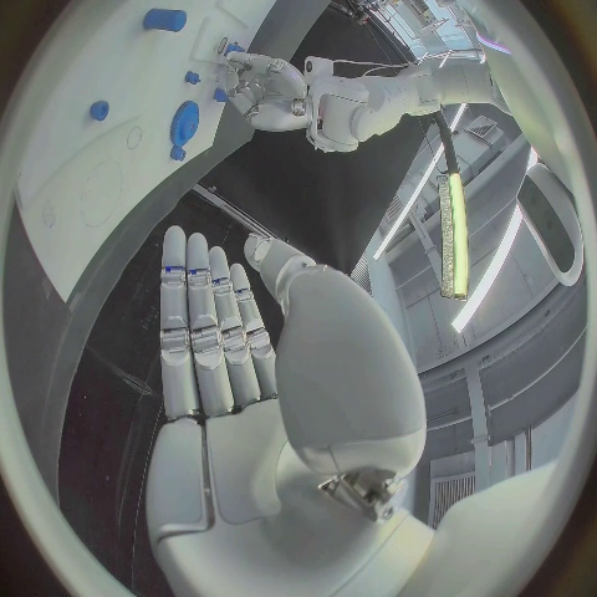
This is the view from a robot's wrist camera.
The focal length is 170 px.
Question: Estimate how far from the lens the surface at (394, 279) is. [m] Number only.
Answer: 2.65

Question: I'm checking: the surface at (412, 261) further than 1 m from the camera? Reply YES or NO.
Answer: YES.

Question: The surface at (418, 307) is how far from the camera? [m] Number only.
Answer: 2.30

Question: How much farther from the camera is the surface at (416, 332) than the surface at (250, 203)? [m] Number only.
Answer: 1.17

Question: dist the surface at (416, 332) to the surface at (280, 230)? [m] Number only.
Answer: 2.44

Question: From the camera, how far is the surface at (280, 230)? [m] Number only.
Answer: 1.20

